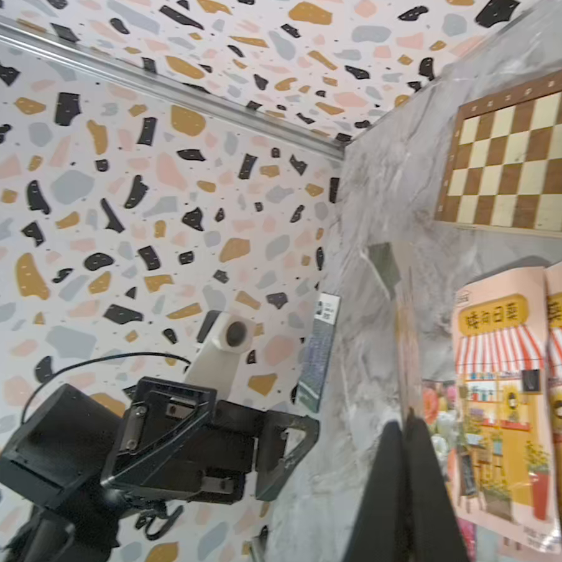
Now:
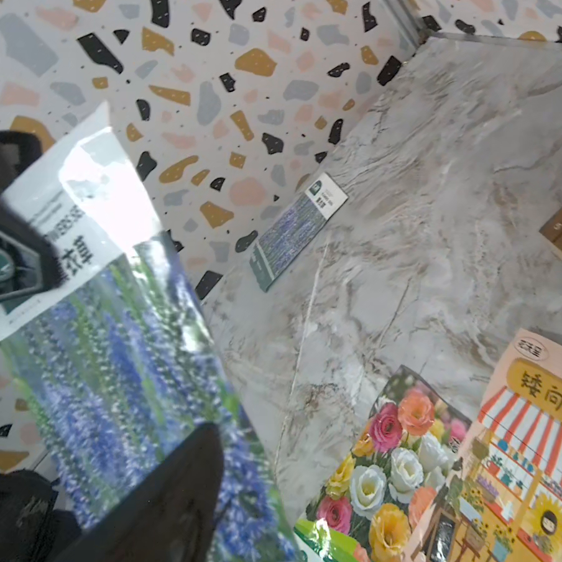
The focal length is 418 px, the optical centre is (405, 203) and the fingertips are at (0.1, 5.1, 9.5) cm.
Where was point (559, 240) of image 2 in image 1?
[445, 216]
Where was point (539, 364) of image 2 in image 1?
[470, 304]
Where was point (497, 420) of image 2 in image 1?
[465, 362]
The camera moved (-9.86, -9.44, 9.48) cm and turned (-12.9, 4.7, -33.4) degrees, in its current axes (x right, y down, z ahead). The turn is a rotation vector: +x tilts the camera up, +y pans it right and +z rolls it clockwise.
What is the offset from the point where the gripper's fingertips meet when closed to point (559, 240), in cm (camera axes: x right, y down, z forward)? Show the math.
Match in image 1: (445, 216)
Lens distortion: small
Corrected for the turn = (445, 216) rotated by (12.9, -4.7, 33.4) degrees = (426, 137)
Shift in x = 426 - 559 = -133 px
Pixels from centre = 426 - 405 = 21 px
Depth = (focal length * move right - pixels from centre * move ahead) / shift = (418 * (-9.86) - 21 * 9.48) / (-133) = (-4121.48 - 199.08) / (-133) = -4320.56 / (-133) = 32.5 cm
Right of the camera ~ 12.0 cm
Down from the camera ~ 2.7 cm
From the fingertips = (right, down, depth) - fingertips = (12.0, 2.7, 32.5) - (0.1, 5.1, 9.5) = (11.9, -2.4, 23.0) cm
Between the fingers? no
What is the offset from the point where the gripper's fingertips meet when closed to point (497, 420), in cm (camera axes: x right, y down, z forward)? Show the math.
Match in image 1: (465, 362)
Lens distortion: small
Corrected for the turn = (465, 362) rotated by (12.9, -4.7, 33.4) degrees = (364, 263)
Shift in y = 263 - 420 = -157 px
Pixels from centre = 263 - 203 = 60 px
Depth = (focal length * move down - pixels from centre * move ahead) / shift = (418 * (-9.44) - 60 * 9.48) / (-157) = (-3945.92 - 568.8) / (-157) = -4514.72 / (-157) = 28.8 cm
Right of the camera ~ 6.4 cm
Down from the camera ~ 14.0 cm
From the fingertips = (right, down, depth) - fingertips = (6.4, 14.0, 28.8) - (0.1, 5.1, 9.5) = (6.3, 8.9, 19.3) cm
Between the fingers? no
